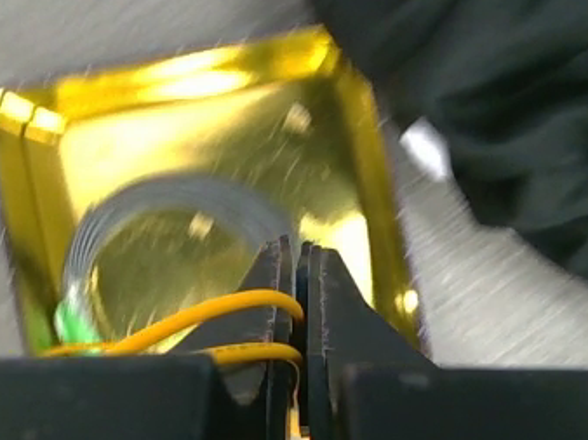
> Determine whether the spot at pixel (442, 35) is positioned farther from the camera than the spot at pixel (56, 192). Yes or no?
no
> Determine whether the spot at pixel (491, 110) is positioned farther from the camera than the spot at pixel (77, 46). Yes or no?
no
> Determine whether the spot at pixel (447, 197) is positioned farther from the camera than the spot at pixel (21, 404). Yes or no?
yes
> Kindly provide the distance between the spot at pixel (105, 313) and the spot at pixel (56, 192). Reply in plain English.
Approximately 6.5 centimeters.
